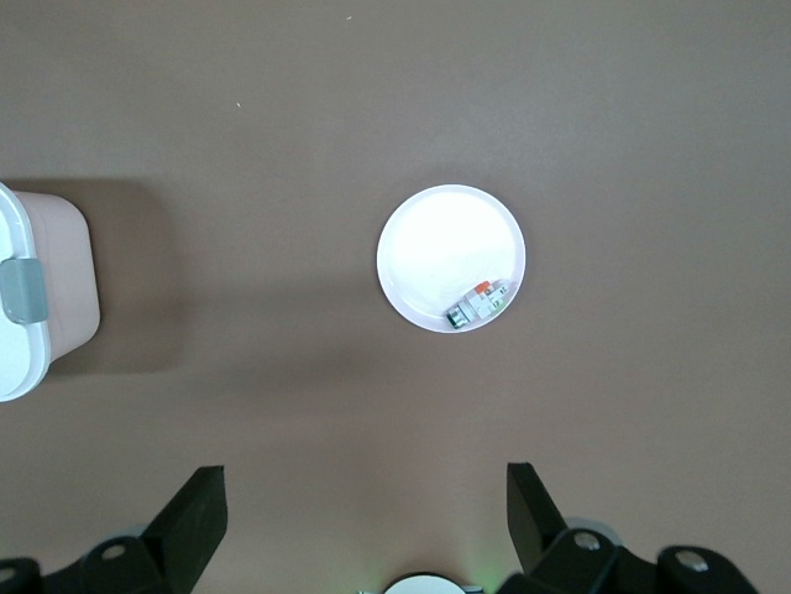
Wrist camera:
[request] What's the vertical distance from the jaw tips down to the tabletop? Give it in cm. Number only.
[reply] 46.2
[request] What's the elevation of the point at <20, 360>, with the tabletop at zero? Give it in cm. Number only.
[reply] 15.6
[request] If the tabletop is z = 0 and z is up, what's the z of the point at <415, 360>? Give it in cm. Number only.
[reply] 0.0
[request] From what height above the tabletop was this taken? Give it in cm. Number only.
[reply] 61.0
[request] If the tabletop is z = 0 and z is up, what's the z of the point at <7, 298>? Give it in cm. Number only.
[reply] 15.9
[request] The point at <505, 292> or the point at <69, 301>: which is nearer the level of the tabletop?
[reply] point at <505, 292>
